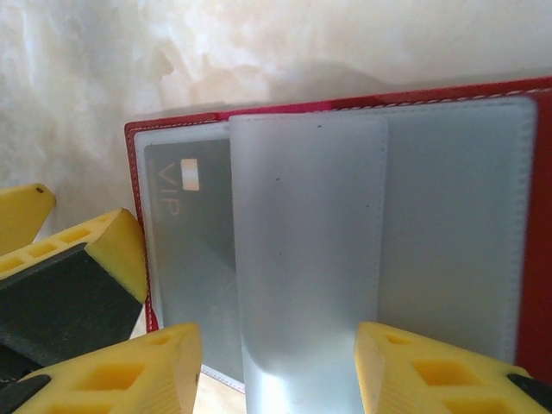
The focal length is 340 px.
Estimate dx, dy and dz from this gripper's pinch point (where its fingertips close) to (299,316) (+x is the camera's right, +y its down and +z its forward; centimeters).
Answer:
(0.6, -0.6, 0.2)

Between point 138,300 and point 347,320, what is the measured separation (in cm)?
8.5

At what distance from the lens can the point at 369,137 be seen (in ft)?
0.26

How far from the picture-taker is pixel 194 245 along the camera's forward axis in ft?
0.42

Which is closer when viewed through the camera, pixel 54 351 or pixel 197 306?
pixel 54 351

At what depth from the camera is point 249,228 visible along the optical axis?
3.85 inches

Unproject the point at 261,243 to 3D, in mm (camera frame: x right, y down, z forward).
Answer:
(-4, 9, 95)

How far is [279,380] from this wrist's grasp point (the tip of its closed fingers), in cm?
2.0

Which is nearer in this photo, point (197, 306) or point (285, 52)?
point (285, 52)

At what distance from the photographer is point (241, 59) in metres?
0.11

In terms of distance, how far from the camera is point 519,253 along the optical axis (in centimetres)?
7.0

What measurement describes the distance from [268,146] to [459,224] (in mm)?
49

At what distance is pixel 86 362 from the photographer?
0.229 feet

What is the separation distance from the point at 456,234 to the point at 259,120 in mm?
55

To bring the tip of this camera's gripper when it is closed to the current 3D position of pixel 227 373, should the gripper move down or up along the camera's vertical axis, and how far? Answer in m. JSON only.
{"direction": "down", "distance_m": 0.028}

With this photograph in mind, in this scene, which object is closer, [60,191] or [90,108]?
[90,108]

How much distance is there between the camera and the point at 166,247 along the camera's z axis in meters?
0.14

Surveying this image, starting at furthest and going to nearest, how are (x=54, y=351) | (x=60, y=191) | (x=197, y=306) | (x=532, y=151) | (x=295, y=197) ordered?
(x=60, y=191) > (x=197, y=306) > (x=54, y=351) > (x=295, y=197) > (x=532, y=151)

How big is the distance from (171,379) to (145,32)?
0.416 feet

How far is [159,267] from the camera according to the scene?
0.15 m

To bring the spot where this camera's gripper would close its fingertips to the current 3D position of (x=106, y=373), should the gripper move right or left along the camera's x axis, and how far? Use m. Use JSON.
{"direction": "left", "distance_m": 0.037}

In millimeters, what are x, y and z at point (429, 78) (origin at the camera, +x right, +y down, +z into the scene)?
(36, -31, 79)

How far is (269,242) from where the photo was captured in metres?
0.09

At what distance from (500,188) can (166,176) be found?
0.358 feet

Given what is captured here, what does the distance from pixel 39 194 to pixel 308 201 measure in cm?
19.4

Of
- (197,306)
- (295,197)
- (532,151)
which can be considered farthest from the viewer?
(197,306)

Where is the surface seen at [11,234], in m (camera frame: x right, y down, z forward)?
(-0.156, 0.014, 0.198)
